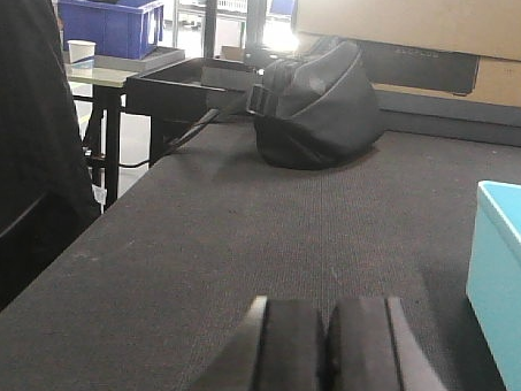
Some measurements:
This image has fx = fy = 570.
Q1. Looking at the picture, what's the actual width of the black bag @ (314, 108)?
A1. 0.6 ft

